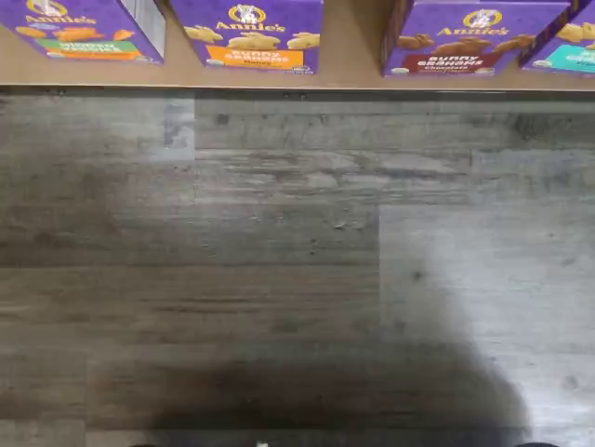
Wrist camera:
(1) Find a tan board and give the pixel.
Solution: (x=352, y=56)
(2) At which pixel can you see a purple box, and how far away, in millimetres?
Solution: (x=462, y=42), 573 mm
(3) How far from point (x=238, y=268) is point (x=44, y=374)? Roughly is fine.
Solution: 288 mm
